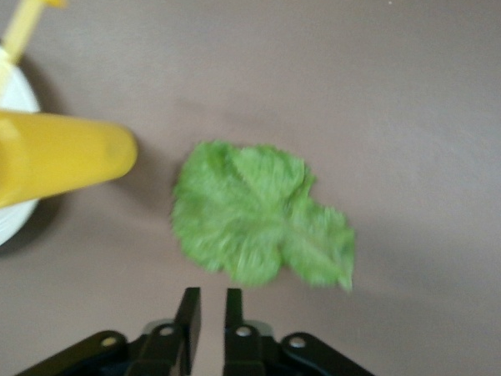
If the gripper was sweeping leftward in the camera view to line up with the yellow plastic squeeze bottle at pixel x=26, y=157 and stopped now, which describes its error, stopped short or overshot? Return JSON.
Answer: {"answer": "stopped short"}
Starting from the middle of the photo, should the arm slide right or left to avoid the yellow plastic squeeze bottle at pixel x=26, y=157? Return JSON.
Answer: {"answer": "right"}
